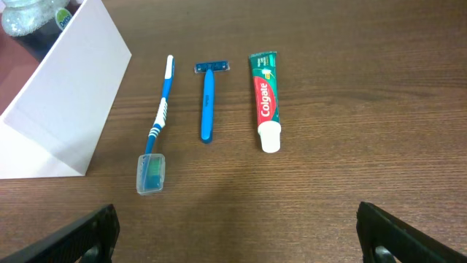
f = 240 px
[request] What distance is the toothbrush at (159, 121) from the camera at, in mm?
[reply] 250 millimeters.
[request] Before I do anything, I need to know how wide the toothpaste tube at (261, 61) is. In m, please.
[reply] 0.021 meters.
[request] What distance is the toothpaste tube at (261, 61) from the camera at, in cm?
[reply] 28.3 centimeters.
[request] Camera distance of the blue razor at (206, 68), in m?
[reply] 0.299 meters.
